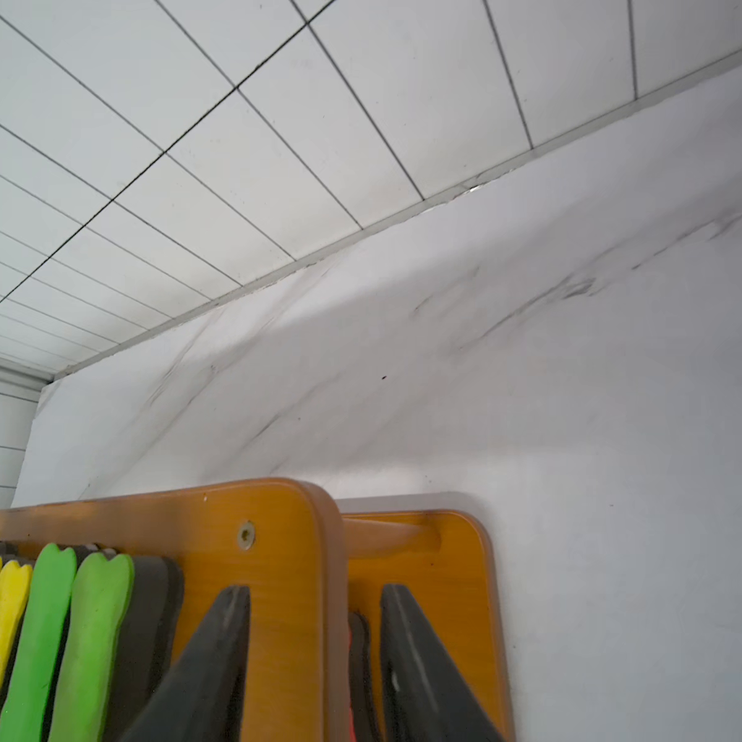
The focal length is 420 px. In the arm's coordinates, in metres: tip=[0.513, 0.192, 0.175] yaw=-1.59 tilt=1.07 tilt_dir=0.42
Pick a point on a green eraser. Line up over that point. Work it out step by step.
Green eraser: pixel (104, 578)
Going straight down, the gripper lands at: (350, 607)
Offset right in the picture ≈ -0.082 m
Offset up in the picture ≈ 0.006 m
Picture right, in the arm's axes = (cos(yaw), sin(yaw)) = (cos(-1.59), sin(-1.59)) = (-0.019, -1.000)
Picture up, in the arm's axes = (-sin(yaw), cos(yaw)) = (1.000, -0.019)
Move = offset right * picture right + offset up * picture up = -0.082 * (-0.019, -1.000) + 0.006 * (1.000, -0.019) = (0.008, 0.082) m
Goal = tip + move = (0.513, 0.192) + (0.008, 0.082) = (0.521, 0.274) m
Length of the move = sqrt(0.008^2 + 0.082^2) = 0.082 m
Lined up before the move (within 0.02 m)? 0.082 >= 0.02, so no
